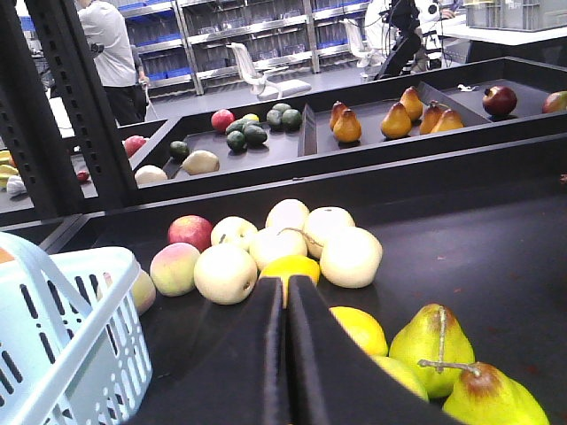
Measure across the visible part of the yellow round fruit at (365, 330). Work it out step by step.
Physical size ≈ 6.2 cm
Edge pixels: (343, 306), (386, 353)
Apparent size = √((386 − 343)² + (353 − 306)²) = 64 px
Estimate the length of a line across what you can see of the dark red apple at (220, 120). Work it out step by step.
Physical size ≈ 7.8 cm
Edge pixels: (214, 127), (229, 111)
Apparent size = √((229 − 214)² + (127 − 111)²) = 22 px
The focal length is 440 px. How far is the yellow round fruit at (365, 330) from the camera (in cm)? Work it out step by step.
Distance = focal length × physical size / apparent size = 440 × 6.2 / 64 = 42.6 cm
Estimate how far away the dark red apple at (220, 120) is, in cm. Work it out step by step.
Distance = focal length × physical size / apparent size = 440 × 7.8 / 22 = 156.0 cm
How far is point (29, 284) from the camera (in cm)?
31.3
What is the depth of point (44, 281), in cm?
32.4
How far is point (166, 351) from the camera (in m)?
0.55
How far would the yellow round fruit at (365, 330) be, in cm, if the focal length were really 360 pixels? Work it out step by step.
Distance = focal length × physical size / apparent size = 360 × 6.2 / 64 = 34.9 cm
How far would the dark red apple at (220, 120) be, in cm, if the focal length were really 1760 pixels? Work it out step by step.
Distance = focal length × physical size / apparent size = 1760 × 7.8 / 22 = 624.0 cm
